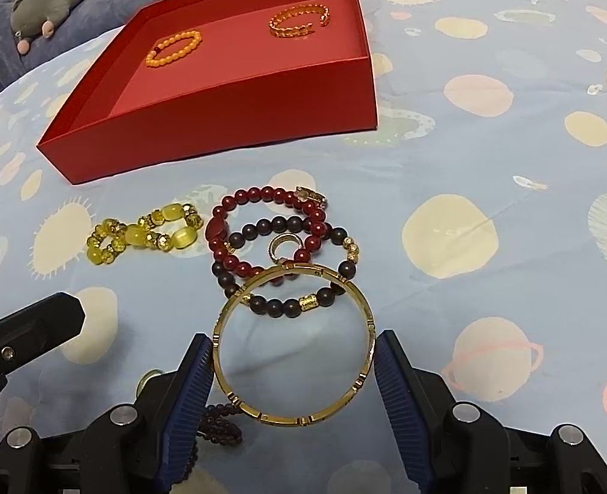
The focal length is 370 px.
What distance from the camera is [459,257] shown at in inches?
6.33

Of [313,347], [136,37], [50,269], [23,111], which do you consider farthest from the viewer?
[23,111]

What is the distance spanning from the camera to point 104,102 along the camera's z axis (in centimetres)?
29.7

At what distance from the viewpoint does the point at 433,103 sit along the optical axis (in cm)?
21.7

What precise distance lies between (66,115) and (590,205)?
372 mm

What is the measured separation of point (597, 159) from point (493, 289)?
0.392 ft

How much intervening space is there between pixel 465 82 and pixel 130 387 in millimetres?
276

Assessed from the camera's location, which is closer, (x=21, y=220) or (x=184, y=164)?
(x=184, y=164)

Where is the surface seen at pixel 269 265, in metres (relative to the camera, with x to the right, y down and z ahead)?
(-0.017, 0.009, 0.182)

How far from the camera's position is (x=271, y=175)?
0.213m

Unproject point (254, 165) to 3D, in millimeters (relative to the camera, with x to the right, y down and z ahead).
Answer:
(-29, -49, 221)

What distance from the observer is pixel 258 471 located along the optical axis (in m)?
0.131

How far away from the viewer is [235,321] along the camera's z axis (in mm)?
170

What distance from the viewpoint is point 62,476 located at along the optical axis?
0.059 metres

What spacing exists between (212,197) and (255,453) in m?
0.143

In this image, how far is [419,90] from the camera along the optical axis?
0.743 feet

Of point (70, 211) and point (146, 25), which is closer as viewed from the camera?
point (70, 211)
